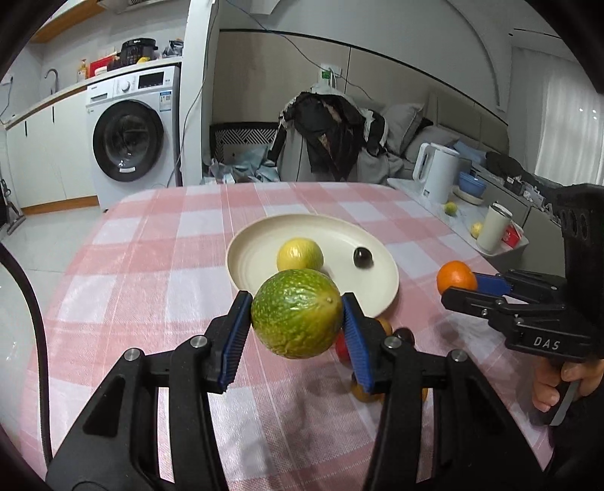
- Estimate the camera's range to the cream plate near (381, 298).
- 23.1 cm
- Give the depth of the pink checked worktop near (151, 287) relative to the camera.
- 21.9 cm
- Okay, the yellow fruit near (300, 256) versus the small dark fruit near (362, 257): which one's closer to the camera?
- The yellow fruit
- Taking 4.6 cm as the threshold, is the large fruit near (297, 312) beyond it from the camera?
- Yes
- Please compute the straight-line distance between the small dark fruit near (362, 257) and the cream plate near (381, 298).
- 6.3 cm
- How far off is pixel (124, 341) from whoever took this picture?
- 15.6 cm
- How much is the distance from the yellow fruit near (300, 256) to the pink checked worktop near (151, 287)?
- 17.0 cm
